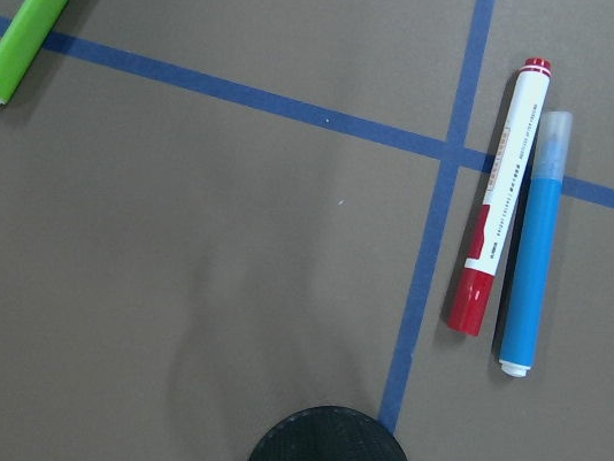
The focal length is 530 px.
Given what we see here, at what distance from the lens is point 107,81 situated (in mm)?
267

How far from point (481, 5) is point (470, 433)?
8.72 inches

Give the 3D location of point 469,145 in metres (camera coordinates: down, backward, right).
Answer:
(-0.044, -0.275, 0.085)

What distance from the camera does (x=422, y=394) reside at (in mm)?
265

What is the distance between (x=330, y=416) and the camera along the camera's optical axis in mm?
251

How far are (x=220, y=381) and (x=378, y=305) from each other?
0.085m

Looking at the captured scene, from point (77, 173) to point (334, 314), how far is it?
14.4 cm

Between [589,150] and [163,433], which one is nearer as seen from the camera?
[163,433]

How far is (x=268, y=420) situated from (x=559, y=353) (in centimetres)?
15.0

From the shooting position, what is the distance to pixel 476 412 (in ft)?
0.871

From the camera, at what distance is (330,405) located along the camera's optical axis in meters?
0.262

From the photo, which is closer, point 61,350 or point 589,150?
point 61,350

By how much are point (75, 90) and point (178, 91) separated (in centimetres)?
5.1

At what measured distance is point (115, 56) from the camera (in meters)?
0.267

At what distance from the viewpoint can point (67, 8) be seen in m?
0.268

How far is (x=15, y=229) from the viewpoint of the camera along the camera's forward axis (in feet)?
0.851

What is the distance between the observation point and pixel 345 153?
27.0 centimetres

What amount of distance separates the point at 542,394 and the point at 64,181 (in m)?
0.259

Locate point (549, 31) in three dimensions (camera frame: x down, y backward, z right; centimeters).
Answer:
(-10.7, -28.1, 13.0)

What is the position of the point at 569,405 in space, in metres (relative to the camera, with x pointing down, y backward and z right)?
(0.088, -0.268, 0.132)
